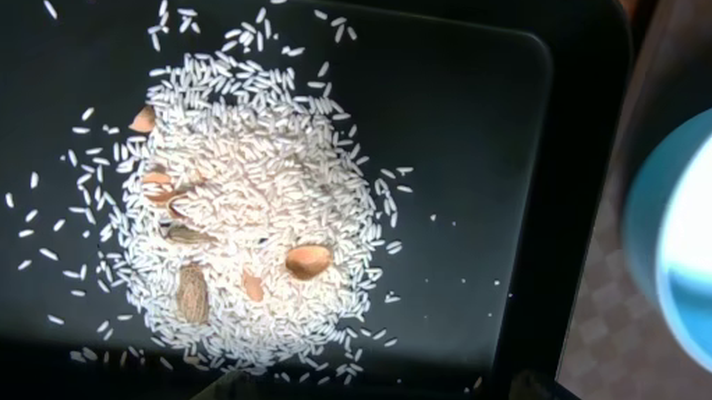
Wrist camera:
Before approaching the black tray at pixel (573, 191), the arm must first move 0.07 m to the right and 0.01 m up.
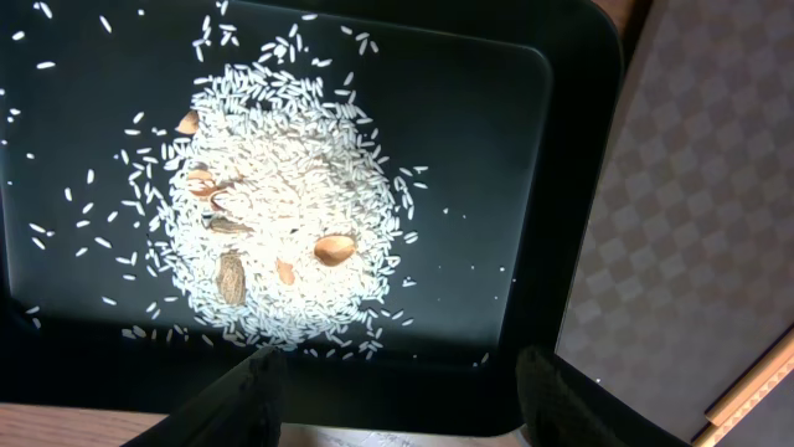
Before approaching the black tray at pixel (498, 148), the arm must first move 0.05 m to the right and 0.02 m up.
